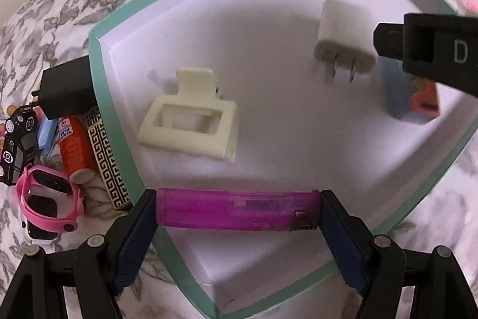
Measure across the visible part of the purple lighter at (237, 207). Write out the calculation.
Real size ≈ 1.9 cm
Edges: (237, 191), (237, 231)
Apparent size = 231 − 191 = 40 px
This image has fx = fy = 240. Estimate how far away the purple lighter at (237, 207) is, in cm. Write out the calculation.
Depth = focal length × real size ÷ apparent size = 240 × 1.9 ÷ 40 = 11.4 cm
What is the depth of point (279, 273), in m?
0.119
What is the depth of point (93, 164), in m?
0.147
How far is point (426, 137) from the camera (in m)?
0.127
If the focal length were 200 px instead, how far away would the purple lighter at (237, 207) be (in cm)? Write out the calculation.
Depth = focal length × real size ÷ apparent size = 200 × 1.9 ÷ 40 = 9.5 cm
